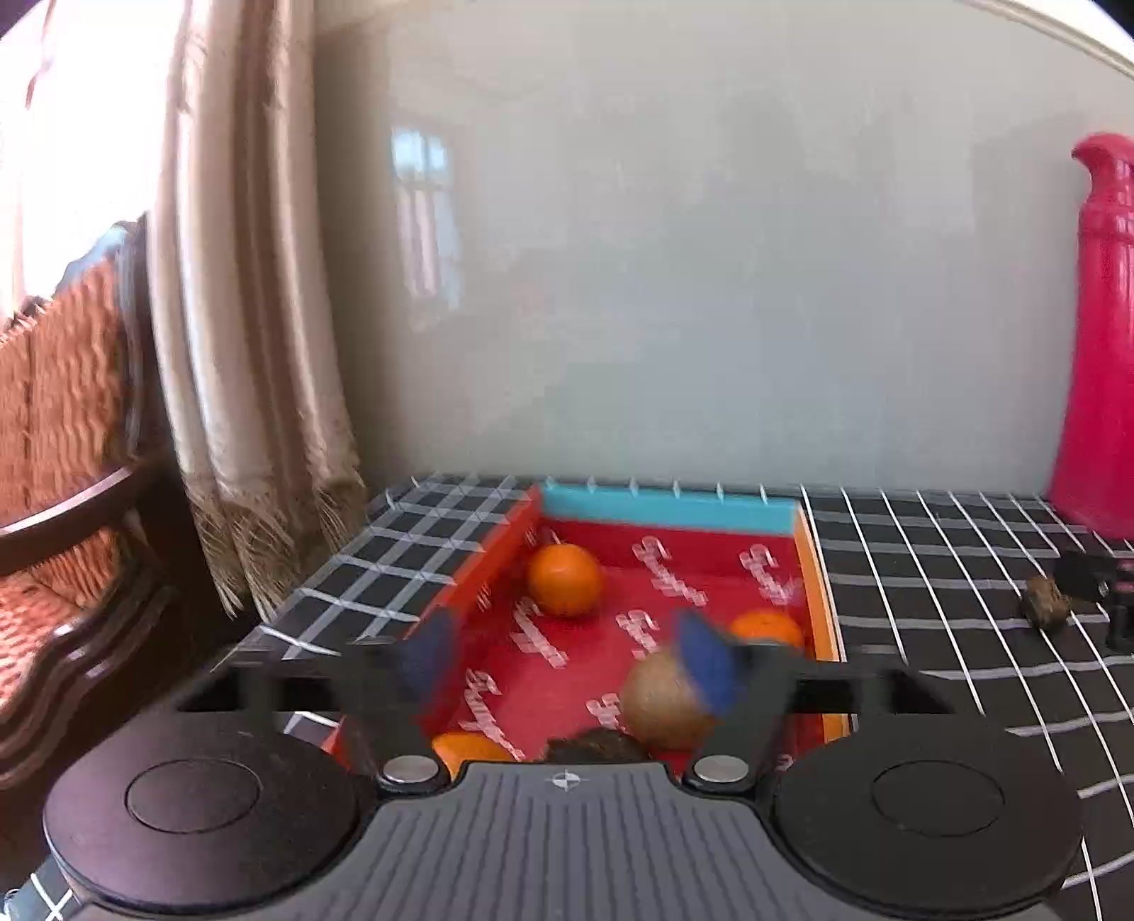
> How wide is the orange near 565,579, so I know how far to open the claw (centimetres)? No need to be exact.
Just about 5 cm.
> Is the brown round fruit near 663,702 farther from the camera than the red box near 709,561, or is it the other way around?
The red box is the farther one.
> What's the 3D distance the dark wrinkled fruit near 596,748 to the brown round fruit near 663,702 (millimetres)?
It comes to 36 mm.
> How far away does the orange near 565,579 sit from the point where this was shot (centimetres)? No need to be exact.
Looks like 30 cm.
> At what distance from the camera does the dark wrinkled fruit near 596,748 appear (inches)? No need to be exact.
Looks like 7 in.
